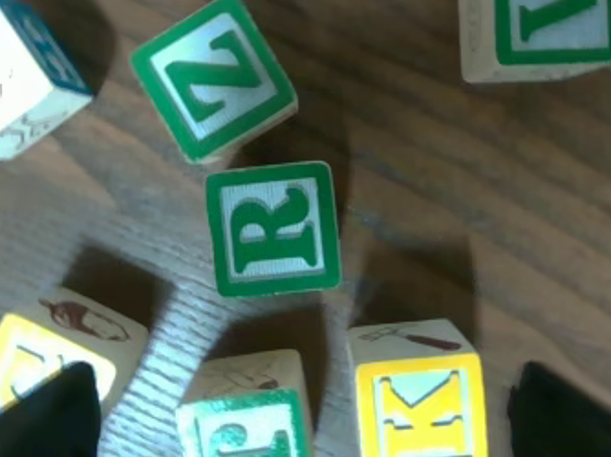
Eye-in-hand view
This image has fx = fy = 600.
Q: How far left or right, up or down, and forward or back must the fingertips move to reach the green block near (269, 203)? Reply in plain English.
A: Roughly 0.006 m to the left, 0.008 m up and 0.052 m forward.
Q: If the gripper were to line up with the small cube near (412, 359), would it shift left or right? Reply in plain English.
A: That's right.
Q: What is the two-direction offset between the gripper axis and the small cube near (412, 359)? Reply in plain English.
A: The sideways and vertical offset from the gripper's axis to the small cube near (412, 359) is 0.027 m to the right and 0.025 m down.
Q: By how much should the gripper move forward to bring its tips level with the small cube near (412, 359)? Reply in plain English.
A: Looks like 0.037 m.
